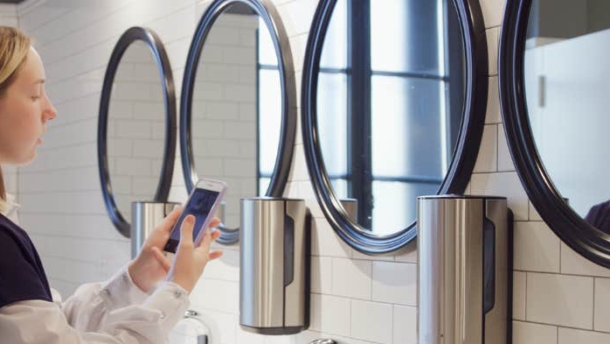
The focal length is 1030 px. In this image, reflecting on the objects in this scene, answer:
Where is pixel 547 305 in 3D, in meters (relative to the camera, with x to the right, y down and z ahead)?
(0.40, 0.22, 1.76)

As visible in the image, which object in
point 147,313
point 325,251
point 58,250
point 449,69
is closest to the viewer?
point 147,313

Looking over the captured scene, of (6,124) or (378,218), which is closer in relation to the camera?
(6,124)

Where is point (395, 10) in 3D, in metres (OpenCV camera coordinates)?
(0.18, -0.33, 2.18)

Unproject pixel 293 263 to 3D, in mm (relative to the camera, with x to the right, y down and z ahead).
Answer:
(-27, 209, 2381)

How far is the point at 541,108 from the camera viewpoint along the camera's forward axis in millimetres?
1774

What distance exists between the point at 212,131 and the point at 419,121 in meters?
0.99

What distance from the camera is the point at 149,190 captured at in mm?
3361

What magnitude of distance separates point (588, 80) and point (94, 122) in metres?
2.46

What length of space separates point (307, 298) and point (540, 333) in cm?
75

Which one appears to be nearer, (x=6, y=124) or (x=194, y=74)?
(x=6, y=124)

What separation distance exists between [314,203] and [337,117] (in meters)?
0.23

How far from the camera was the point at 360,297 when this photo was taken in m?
2.26

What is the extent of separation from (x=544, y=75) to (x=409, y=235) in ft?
1.45

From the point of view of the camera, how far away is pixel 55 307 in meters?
1.46

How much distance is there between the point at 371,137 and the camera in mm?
2242

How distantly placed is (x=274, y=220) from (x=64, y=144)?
2.03 m

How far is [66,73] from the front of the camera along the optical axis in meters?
4.12

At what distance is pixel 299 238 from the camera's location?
2.38 metres

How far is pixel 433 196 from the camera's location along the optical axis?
5.82ft

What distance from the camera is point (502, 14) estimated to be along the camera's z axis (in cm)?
188

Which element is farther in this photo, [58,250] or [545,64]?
[58,250]

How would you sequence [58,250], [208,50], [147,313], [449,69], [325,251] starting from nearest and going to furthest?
[147,313]
[449,69]
[325,251]
[208,50]
[58,250]
